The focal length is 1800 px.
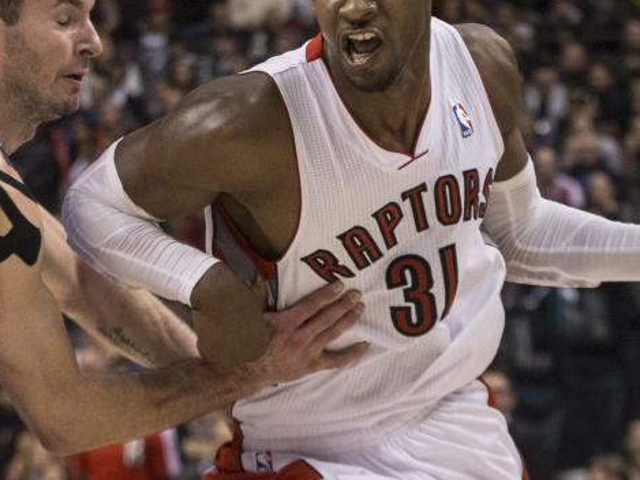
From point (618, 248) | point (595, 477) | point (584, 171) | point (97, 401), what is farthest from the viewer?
point (584, 171)

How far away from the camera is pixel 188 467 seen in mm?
8408

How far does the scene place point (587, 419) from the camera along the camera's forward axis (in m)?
9.03

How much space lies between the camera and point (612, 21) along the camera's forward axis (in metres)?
12.0

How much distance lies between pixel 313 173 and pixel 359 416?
528 mm

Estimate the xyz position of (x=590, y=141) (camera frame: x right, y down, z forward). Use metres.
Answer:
(1.50, -0.55, 10.09)

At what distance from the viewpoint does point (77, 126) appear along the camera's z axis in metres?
11.3

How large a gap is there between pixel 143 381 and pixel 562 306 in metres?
5.88

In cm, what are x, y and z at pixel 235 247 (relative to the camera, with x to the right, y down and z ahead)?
(-18, 2, 373)

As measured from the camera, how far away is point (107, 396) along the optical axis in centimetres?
332

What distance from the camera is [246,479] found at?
3.82m

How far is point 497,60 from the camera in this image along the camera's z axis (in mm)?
3954

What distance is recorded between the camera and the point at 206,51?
12.2 m

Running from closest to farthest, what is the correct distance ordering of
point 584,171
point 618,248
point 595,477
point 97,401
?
point 97,401, point 618,248, point 595,477, point 584,171

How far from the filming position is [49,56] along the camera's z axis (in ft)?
11.2

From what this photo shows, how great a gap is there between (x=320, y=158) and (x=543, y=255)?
0.77 metres

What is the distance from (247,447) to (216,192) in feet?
1.95

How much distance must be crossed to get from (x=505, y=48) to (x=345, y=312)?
2.55ft

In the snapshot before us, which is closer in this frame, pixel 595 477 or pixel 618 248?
pixel 618 248

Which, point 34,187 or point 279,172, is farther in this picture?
point 34,187

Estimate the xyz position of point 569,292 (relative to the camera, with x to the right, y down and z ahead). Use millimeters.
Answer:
(1260, 266, 9160)

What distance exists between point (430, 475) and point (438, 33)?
3.10ft

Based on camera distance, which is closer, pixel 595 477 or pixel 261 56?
pixel 595 477
